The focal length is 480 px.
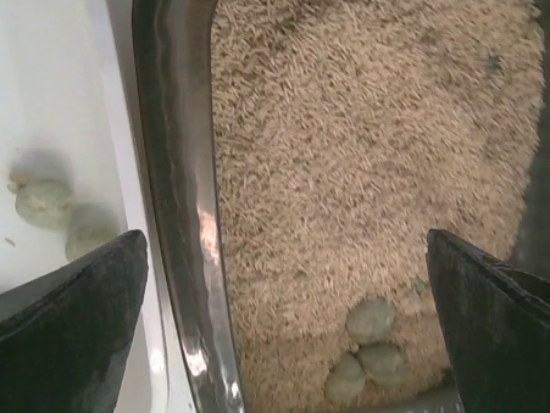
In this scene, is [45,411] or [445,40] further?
[445,40]

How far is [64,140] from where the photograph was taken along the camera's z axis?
0.910ft

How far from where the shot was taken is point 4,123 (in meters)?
0.271

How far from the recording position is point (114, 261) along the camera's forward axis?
0.125m

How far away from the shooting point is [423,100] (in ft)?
0.918

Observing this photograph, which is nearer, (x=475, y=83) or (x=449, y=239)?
(x=449, y=239)

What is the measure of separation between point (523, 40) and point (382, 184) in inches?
5.02

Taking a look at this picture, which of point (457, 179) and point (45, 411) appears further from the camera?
point (457, 179)

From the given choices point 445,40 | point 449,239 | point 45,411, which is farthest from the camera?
point 445,40

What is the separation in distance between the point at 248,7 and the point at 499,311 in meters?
0.193

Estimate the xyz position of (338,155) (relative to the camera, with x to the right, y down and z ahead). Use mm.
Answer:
(37, -30, 273)

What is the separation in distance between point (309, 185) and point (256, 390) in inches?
5.73

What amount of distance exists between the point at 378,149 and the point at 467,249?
16.4 cm

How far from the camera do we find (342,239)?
0.293m

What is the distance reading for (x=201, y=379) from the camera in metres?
0.256

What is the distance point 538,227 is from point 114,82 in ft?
0.941

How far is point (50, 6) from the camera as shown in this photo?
256 millimetres

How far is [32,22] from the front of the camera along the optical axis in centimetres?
25.7

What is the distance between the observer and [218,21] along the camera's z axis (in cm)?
23.4

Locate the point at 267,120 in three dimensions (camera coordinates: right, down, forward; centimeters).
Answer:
(-0.4, -4.7, 25.3)

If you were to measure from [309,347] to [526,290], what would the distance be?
0.786 feet

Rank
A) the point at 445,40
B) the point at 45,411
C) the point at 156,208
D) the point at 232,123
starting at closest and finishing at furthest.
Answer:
the point at 45,411, the point at 156,208, the point at 232,123, the point at 445,40

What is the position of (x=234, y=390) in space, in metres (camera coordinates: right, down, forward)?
(-0.021, 0.096, 0.253)
